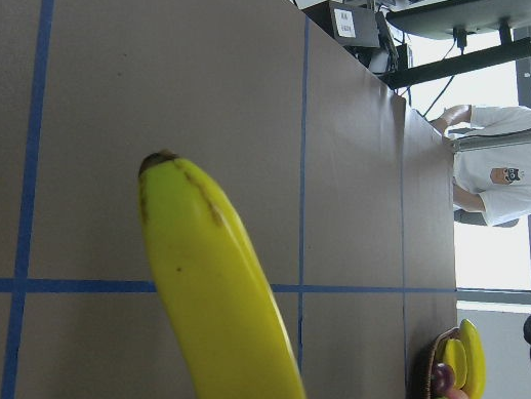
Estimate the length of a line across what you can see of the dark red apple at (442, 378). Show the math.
Real size ≈ 5.9 cm
Opposite edges: (442, 363), (442, 395)
Size in pixels = 395 − 363 = 32 px
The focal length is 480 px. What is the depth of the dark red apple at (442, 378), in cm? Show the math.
Depth = focal length × real size / size in pixels = 480 × 5.9 / 32 = 88.5 cm
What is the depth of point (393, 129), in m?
0.956
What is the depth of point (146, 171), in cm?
18.5
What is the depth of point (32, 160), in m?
0.353
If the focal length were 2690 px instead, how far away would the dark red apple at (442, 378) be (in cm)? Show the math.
Depth = focal length × real size / size in pixels = 2690 × 5.9 / 32 = 496.0 cm
